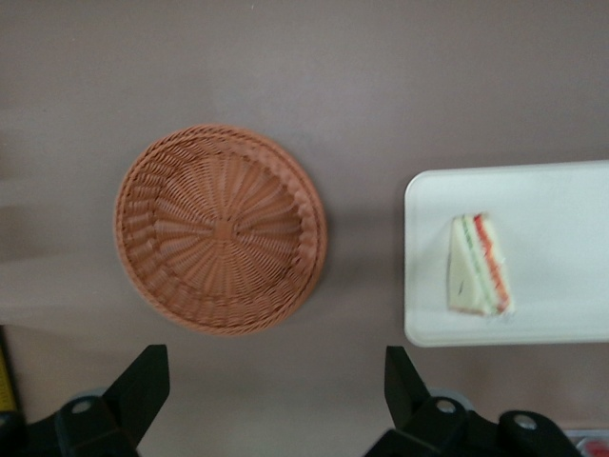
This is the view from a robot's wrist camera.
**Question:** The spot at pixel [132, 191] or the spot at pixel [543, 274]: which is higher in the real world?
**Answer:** spot at pixel [132, 191]

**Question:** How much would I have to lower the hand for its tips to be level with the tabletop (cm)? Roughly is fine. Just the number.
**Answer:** 39

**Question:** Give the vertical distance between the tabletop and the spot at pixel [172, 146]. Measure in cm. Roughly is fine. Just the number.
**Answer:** 5

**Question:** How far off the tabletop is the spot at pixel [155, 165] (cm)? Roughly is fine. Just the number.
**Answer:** 4

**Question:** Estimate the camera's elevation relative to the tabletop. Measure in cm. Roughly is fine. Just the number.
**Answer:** 53

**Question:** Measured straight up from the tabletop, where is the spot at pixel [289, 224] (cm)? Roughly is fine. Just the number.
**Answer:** 2

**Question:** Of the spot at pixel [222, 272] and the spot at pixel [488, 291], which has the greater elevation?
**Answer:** spot at pixel [488, 291]

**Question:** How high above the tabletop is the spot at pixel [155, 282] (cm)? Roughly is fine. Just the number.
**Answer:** 4

